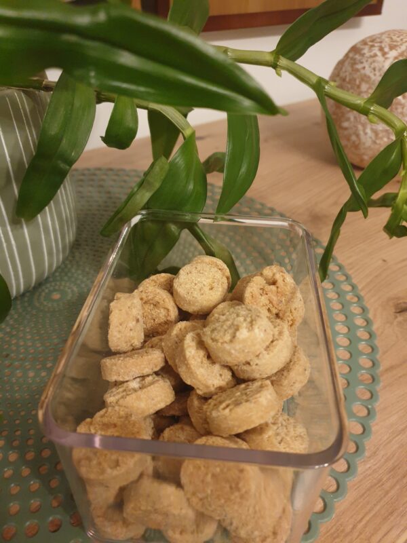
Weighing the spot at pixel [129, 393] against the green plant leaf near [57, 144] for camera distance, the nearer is the spot at pixel [129, 393].
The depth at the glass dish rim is 10.3 in.
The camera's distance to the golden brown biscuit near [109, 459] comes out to 10.8 in.
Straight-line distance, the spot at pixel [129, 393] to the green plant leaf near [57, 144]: 5.2 in.
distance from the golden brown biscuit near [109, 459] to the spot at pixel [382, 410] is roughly 6.4 in
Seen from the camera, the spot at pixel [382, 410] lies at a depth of 14.8 in.
